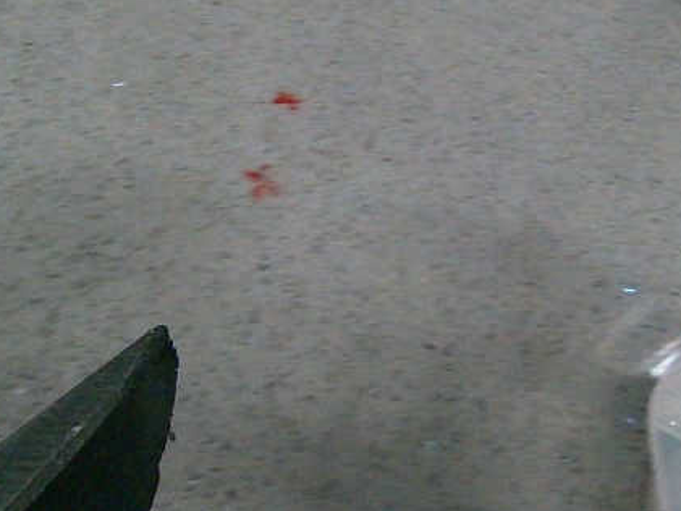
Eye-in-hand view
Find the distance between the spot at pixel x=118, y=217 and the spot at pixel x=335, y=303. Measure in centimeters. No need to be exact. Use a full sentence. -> As the crow flies, the spot at pixel x=118, y=217 to the spot at pixel x=335, y=303 is 8 cm.
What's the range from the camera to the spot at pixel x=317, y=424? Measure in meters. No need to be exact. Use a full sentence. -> The spot at pixel x=317, y=424 is at a depth of 0.19 m.
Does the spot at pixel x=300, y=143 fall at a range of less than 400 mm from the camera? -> Yes
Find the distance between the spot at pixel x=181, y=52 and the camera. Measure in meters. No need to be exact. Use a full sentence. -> The spot at pixel x=181, y=52 is at a depth of 0.28 m.
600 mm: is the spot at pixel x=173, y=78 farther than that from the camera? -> No
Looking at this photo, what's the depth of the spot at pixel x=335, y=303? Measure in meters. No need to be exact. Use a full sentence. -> The camera is separated from the spot at pixel x=335, y=303 by 0.22 m.
